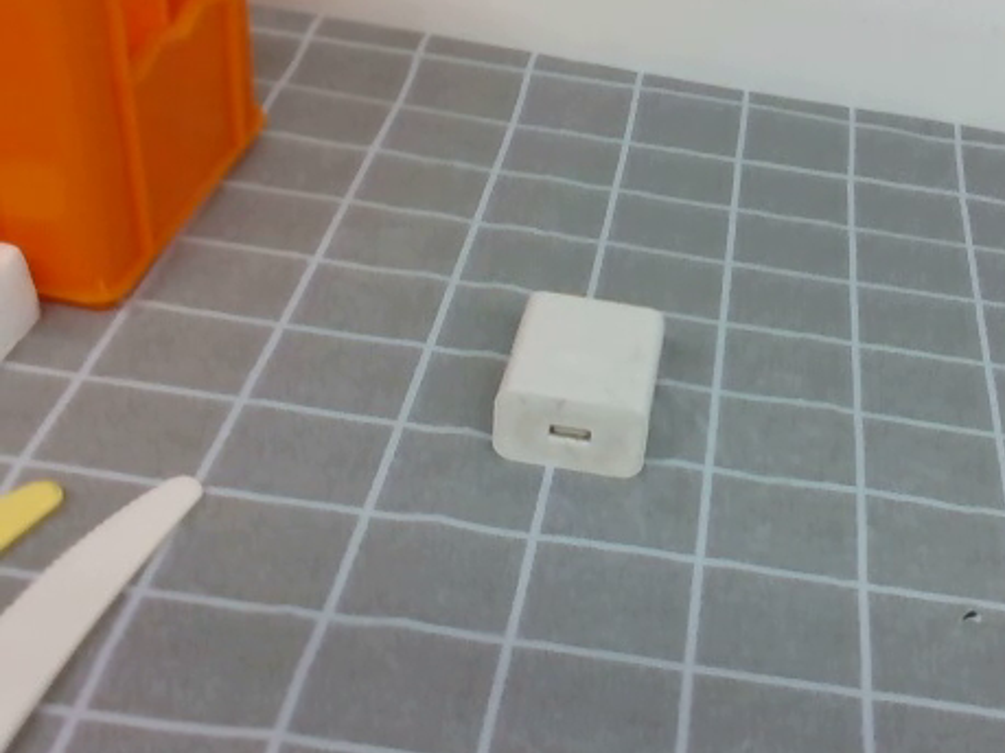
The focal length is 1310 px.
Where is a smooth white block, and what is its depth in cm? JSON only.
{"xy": [576, 384], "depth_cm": 39.1}
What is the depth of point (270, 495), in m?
0.38
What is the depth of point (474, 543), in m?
0.38
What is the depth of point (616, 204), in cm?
51.3
